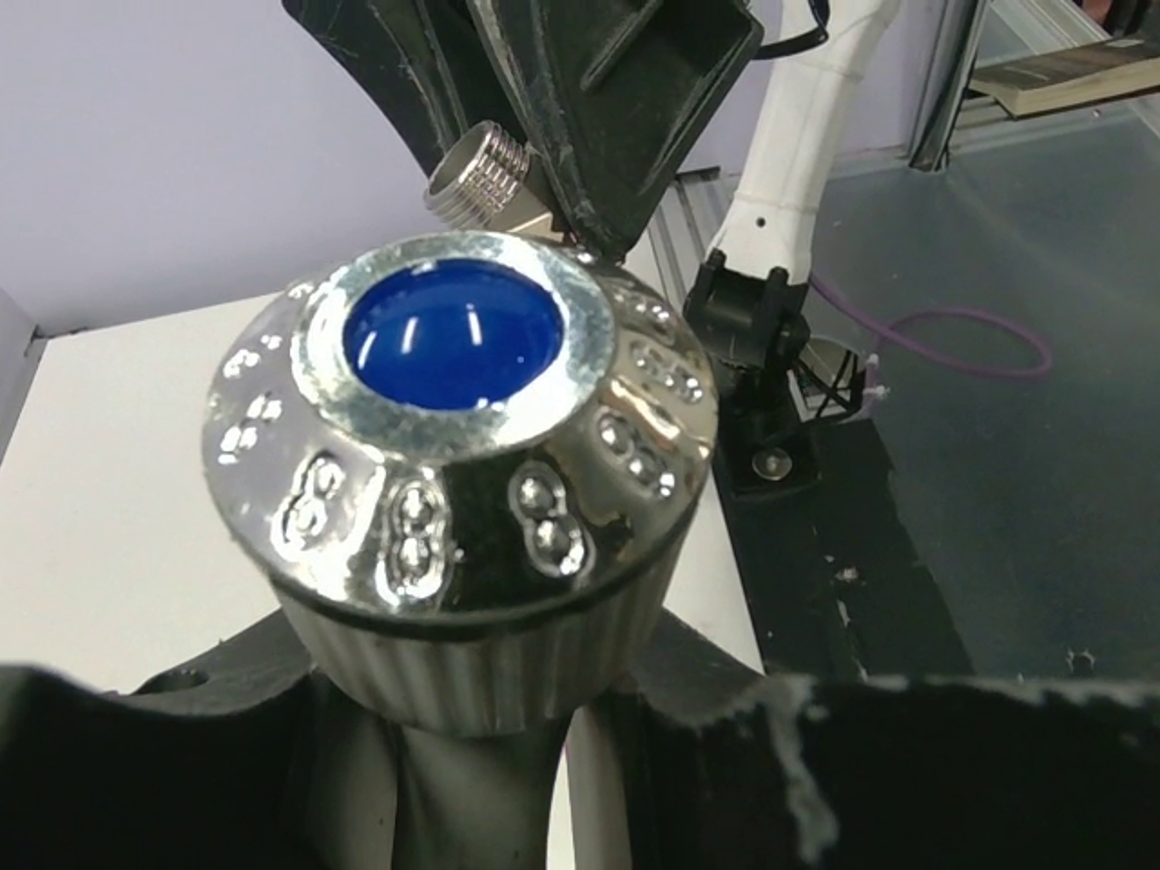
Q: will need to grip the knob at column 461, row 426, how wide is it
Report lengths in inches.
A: 1.6 inches
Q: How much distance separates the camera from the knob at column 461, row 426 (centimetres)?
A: 5.7 centimetres
